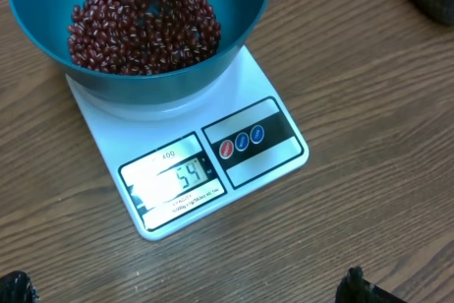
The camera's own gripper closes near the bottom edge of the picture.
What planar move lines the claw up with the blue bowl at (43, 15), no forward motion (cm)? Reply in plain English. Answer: The offset is 10.1 cm left and 7.7 cm up.
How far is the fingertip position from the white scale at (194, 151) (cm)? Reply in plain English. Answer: Something like 16.5 cm.
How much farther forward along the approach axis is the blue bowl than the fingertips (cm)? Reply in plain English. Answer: Roughly 17.5 cm ahead of the tips.
